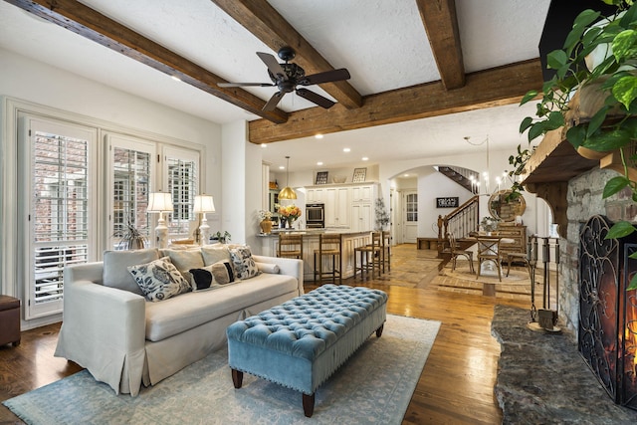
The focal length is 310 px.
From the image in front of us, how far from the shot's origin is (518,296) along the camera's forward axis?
14.9 ft

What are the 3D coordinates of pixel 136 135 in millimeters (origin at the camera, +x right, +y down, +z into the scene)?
(-2568, -1083, 4359)

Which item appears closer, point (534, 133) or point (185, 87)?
point (534, 133)

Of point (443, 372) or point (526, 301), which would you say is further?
point (526, 301)

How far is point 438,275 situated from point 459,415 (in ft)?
14.7

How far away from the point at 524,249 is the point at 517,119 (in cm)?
330

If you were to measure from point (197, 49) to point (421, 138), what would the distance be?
458 cm

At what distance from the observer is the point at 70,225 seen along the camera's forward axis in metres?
3.67

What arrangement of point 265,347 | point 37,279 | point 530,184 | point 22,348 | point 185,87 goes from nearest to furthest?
1. point 265,347
2. point 530,184
3. point 22,348
4. point 37,279
5. point 185,87

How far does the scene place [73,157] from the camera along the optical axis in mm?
3719

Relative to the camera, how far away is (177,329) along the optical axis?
7.87 ft

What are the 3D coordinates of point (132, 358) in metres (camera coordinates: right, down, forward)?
(-1.28, 1.01, 2.12)

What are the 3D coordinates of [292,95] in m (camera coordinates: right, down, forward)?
(-0.37, -1.64, 4.31)

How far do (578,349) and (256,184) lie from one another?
4.78 metres

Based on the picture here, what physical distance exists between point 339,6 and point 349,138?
13.0ft

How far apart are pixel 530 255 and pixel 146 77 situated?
14.7 feet

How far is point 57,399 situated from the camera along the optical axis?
2.06 meters

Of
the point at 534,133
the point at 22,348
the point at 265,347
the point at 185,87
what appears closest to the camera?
the point at 534,133

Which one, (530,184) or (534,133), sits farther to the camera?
(530,184)

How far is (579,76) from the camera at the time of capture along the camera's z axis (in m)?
0.97

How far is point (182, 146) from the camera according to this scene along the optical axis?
4961 mm

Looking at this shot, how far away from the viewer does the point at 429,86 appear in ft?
12.7

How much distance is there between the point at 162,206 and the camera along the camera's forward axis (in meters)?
3.63
